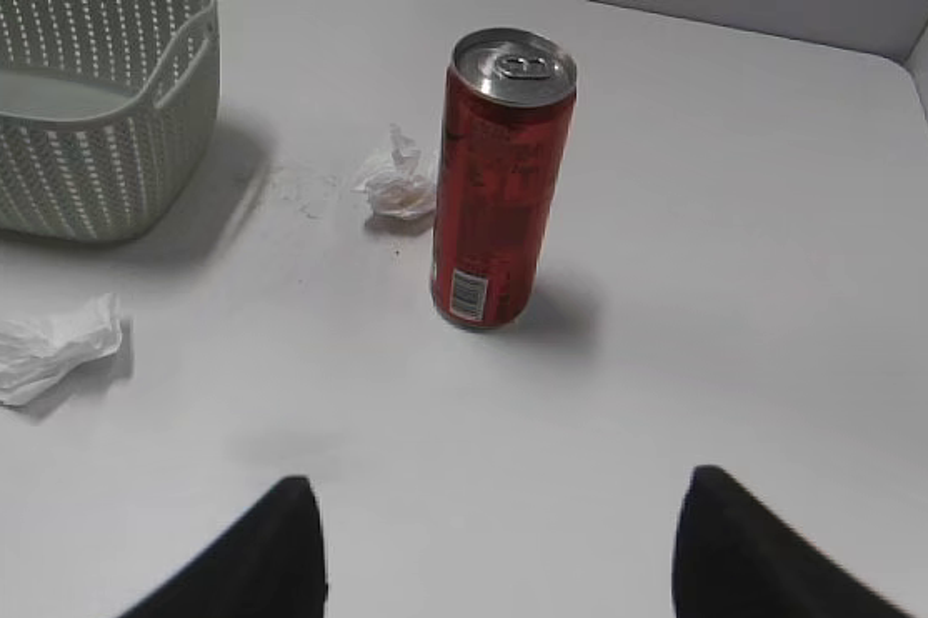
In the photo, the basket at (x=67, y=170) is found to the left of the gripper.
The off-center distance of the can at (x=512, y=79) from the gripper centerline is 0.008 m to the right.
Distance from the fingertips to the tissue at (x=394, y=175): 0.367 m.
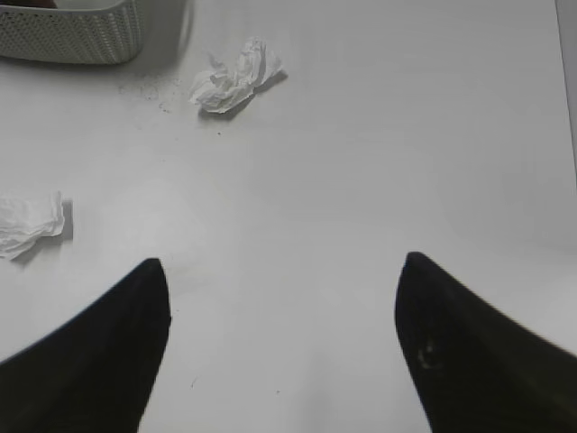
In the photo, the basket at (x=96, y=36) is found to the left of the gripper.
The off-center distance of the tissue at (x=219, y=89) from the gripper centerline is 0.054 m to the left.
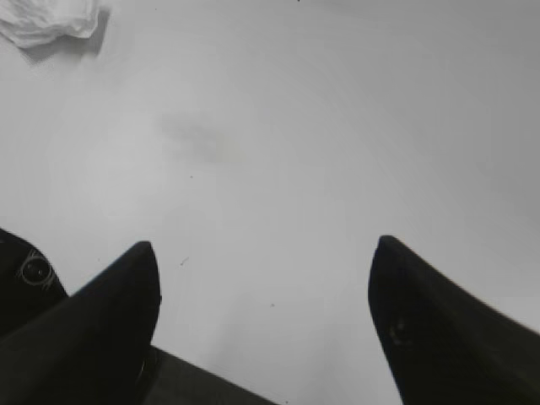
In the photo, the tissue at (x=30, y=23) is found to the left of the gripper.
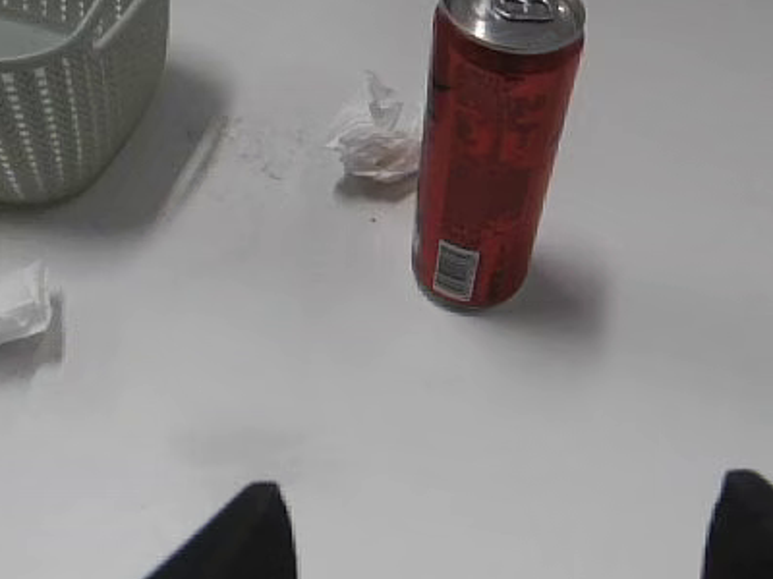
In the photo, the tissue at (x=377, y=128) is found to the left of the gripper.
